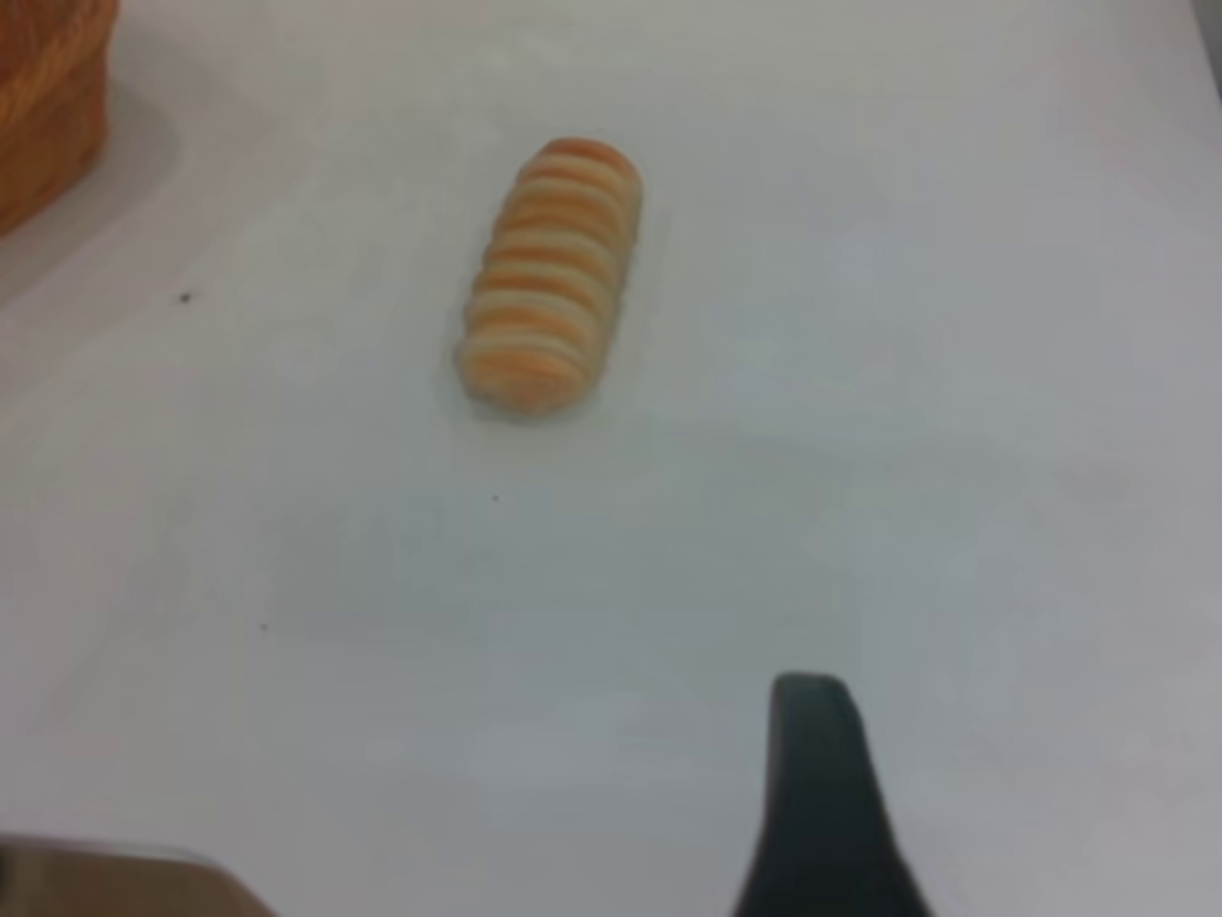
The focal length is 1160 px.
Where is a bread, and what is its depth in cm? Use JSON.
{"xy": [550, 272], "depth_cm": 49.3}
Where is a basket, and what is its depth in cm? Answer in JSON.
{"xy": [48, 96], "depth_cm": 47.8}
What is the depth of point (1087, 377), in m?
0.52
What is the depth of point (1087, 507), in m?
0.49
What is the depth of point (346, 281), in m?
0.54
